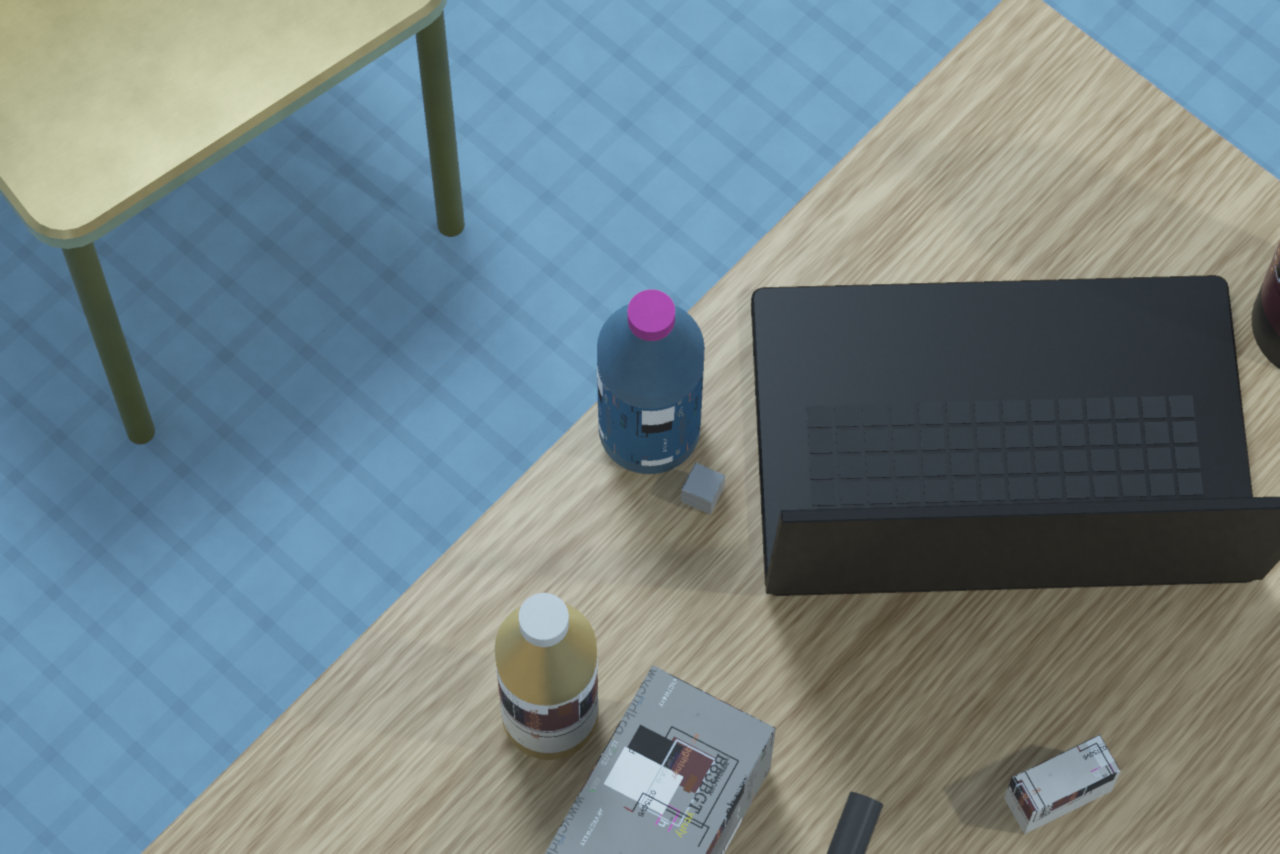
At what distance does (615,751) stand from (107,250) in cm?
142.5

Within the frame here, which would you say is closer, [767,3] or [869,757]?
[869,757]

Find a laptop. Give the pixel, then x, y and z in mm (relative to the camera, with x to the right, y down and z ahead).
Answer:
[1004, 435], at (247, 6, 2200)

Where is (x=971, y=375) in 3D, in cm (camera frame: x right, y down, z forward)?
(22.6, -3.5, 221.8)

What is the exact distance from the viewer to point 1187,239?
227.3 centimetres

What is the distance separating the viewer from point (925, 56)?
11.142 ft

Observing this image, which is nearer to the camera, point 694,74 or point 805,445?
point 805,445

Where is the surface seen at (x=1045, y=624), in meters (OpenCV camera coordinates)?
(0.269, 0.131, 2.158)

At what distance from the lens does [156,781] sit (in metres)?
3.08

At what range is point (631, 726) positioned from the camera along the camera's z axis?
2040 millimetres

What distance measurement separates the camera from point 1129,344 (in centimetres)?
222.8

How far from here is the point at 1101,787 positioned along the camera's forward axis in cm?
208.7

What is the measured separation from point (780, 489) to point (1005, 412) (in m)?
0.16

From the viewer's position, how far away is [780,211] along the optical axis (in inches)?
130.80

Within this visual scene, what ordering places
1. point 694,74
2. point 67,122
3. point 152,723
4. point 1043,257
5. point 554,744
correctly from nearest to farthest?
point 554,744, point 1043,257, point 67,122, point 152,723, point 694,74

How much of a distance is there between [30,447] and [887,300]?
1248mm

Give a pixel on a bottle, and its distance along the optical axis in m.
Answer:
(547, 677), 1.992 m

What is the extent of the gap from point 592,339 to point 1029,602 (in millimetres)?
1160

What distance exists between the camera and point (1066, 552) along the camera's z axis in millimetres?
2063
